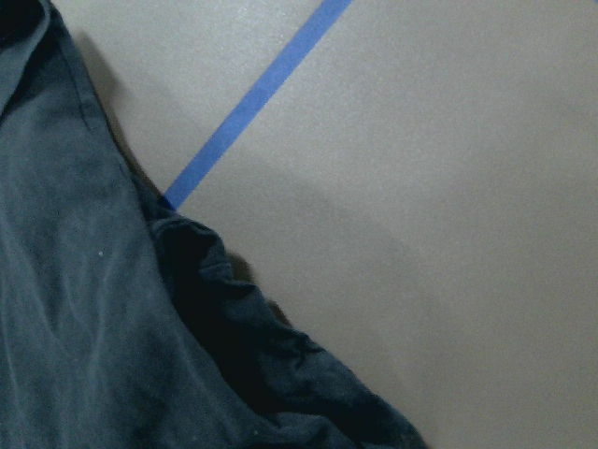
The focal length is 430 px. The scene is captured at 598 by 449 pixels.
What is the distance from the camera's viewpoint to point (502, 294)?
156 mm

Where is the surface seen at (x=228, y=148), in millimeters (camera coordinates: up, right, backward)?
(33, -32, -190)

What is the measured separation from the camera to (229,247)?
0.19 m

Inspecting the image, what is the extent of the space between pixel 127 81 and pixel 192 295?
11.2 centimetres

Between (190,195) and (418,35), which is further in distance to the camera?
(190,195)

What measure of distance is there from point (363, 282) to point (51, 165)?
135mm

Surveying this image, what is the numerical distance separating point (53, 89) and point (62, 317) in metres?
0.10

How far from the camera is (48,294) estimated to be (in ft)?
0.58

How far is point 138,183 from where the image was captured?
185 millimetres

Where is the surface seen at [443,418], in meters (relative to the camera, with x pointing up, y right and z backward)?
(-0.071, 0.052, -0.156)

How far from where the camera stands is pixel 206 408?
5.81 inches

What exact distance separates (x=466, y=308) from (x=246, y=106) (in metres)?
0.12

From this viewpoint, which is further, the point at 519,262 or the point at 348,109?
the point at 348,109

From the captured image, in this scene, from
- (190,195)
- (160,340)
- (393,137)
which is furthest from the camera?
(190,195)

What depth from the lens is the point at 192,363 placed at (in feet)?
0.49

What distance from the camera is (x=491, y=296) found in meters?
0.16

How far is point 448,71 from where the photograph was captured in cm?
16.7

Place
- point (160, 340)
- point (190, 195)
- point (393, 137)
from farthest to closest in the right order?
point (190, 195) > point (393, 137) > point (160, 340)

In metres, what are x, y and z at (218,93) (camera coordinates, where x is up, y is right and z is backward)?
(0.058, -0.037, -0.193)

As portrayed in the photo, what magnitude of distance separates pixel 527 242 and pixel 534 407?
57mm

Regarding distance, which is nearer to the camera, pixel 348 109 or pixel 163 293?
pixel 163 293

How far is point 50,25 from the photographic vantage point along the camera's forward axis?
0.605 ft

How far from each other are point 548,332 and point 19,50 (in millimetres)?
235
